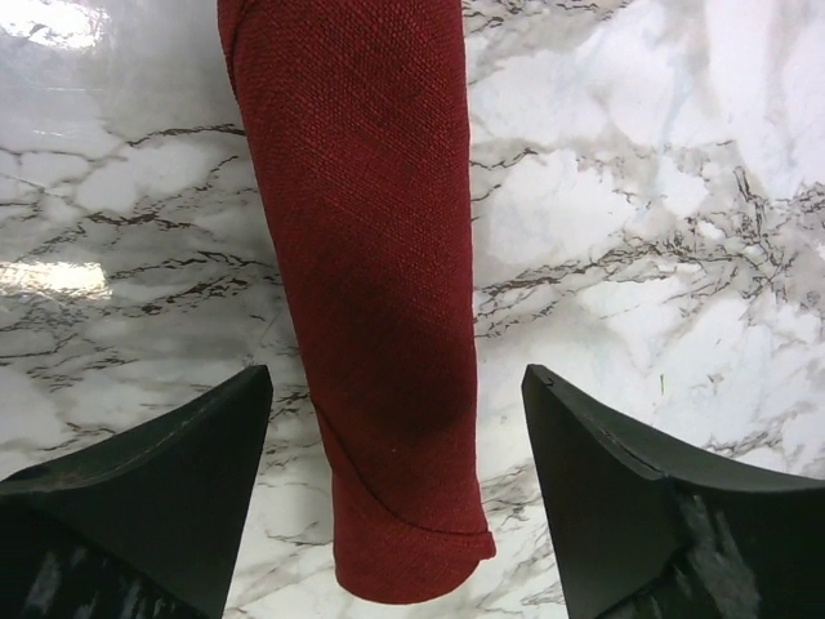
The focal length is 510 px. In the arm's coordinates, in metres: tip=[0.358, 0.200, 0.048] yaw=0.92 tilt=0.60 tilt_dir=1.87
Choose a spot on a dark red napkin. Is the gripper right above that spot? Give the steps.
Dark red napkin: pixel (351, 89)
Spot straight below the gripper: (395, 379)
Gap right in the image ~ -0.012 m
Gap up in the image ~ 0.077 m
Image right, in the arm's axes = (cos(yaw), sin(yaw)) = (cos(0.92), sin(0.92)) = (0.606, 0.796)
Image up, in the arm's axes = (-sin(yaw), cos(yaw)) = (-0.796, 0.606)
Move = gap right * image right + gap up * image up = -0.012 * (0.606, 0.796) + 0.077 * (-0.796, 0.606) = (-0.069, 0.037) m
Target = tip + move = (0.358, 0.200) + (-0.069, 0.037) = (0.289, 0.237) m
Length of the move = sqrt((-0.069)**2 + 0.037**2) = 0.078 m
Lined up (within 0.02 m)? 0.078 >= 0.02, so no
